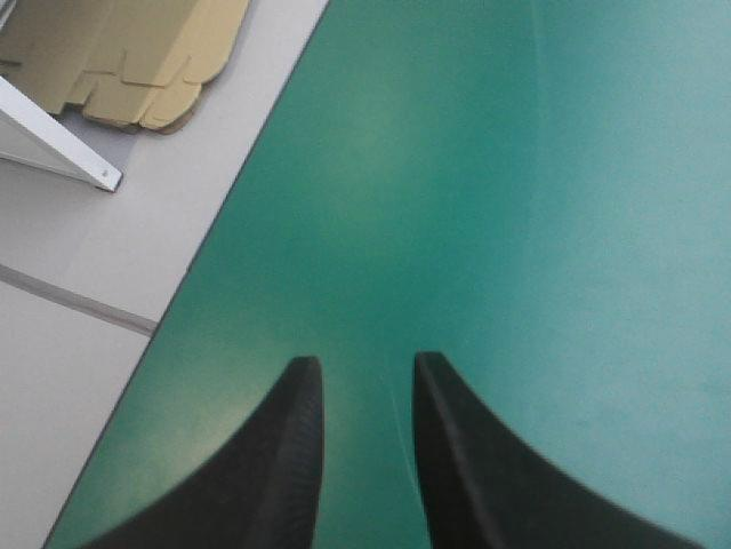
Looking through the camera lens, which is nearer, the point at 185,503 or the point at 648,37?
the point at 185,503

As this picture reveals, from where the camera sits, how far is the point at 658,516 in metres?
0.267

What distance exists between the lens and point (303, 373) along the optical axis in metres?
0.106

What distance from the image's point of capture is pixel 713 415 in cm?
27.8

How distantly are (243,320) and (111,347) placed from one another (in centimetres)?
8.9

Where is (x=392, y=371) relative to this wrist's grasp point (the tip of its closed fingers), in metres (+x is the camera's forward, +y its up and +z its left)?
(0.193, -0.038, -0.016)

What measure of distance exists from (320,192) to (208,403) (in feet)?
0.473

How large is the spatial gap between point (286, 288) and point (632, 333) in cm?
19.3

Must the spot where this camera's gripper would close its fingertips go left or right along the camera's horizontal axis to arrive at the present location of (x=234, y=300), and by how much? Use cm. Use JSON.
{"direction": "left", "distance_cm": 7.9}

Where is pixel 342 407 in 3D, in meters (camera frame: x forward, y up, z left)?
(0.311, -0.089, 0.010)

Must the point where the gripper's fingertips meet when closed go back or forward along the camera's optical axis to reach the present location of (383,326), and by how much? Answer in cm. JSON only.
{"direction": "forward", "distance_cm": 20.3}

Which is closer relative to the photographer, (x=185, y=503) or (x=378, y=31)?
(x=185, y=503)

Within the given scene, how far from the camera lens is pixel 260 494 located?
0.070 metres

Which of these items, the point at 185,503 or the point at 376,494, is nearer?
the point at 185,503

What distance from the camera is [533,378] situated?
299 mm

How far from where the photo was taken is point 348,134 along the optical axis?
37.7cm

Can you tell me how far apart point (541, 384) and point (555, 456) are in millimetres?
35

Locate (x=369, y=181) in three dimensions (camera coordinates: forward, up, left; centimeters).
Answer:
(36.2, 4.2, -0.5)

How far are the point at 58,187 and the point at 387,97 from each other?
247mm

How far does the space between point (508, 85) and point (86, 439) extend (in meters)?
0.340

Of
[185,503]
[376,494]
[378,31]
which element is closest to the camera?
[185,503]

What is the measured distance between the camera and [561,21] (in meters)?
0.381

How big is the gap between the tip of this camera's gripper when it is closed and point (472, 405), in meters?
0.033

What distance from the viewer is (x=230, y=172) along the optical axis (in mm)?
388

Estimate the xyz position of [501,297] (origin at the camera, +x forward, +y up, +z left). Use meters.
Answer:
(0.317, -0.029, -0.079)

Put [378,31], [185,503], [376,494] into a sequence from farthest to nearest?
1. [378,31]
2. [376,494]
3. [185,503]

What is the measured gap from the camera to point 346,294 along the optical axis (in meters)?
0.334
